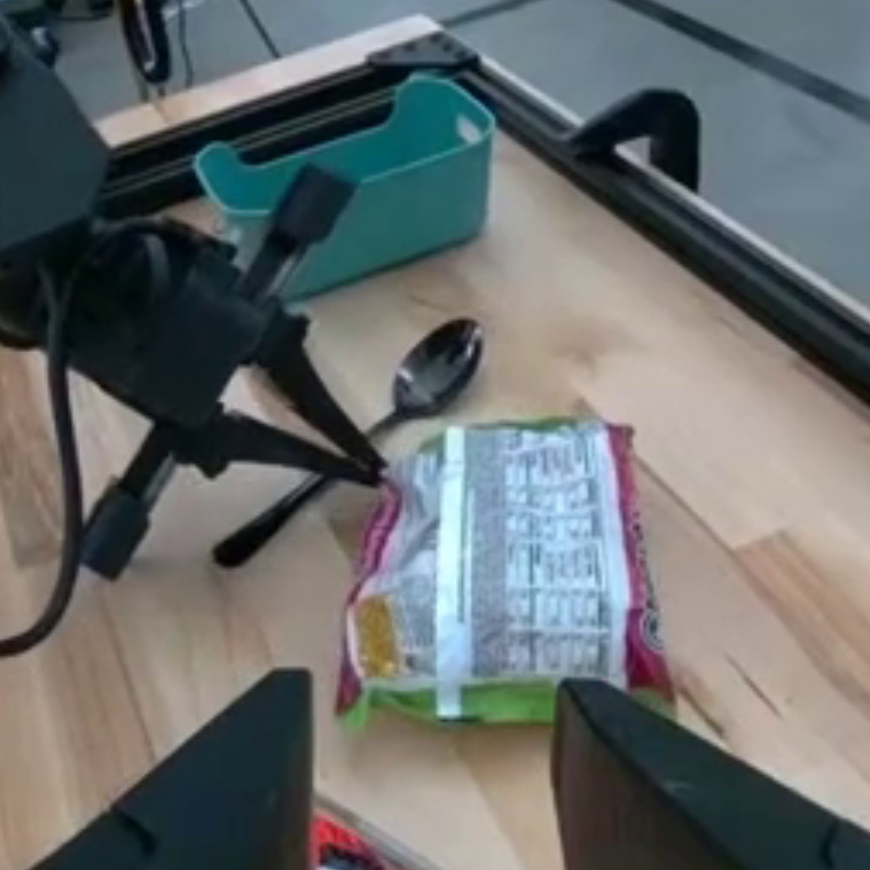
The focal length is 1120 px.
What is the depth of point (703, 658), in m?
0.392
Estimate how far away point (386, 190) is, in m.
0.578
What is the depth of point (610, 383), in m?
0.512
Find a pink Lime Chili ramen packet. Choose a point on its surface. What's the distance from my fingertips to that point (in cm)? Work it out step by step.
Where the fingertips would meet: pixel (442, 721), depth ≈ 10.9 cm
Pink Lime Chili ramen packet: pixel (507, 589), depth ≈ 37.2 cm
Ahead = object depth − fingertip depth = 37.2 − 10.9 = 26.3 cm
Right of the fingertips ≈ 4.7 cm
Down from the fingertips ≈ 0.1 cm
Total distance = √(ahead² + right² + down²) = √(26.3² + 4.7² + 0.1²) = 26.7 cm
